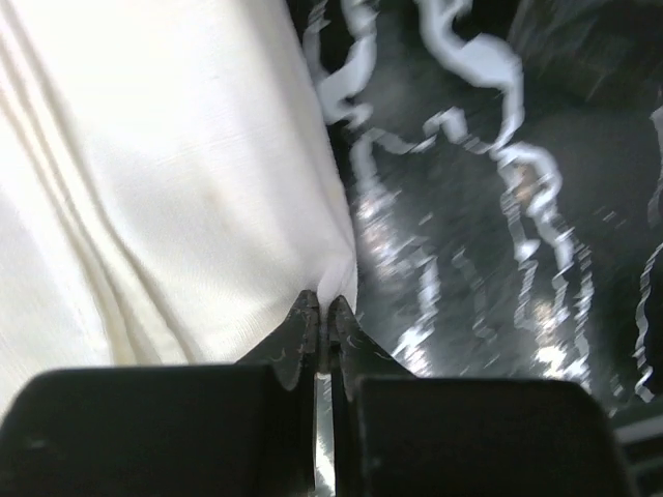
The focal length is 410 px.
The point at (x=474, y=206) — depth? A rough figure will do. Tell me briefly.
It's about 146 millimetres away.

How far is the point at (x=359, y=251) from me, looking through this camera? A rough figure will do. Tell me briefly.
Roughly 149 millimetres from the viewpoint.

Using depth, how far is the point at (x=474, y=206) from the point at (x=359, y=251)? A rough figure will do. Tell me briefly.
45 millimetres or so.

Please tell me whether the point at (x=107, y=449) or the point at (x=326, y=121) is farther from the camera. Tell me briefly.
The point at (x=326, y=121) is more distant.

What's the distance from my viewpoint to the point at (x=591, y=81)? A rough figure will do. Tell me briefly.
132 millimetres from the camera.

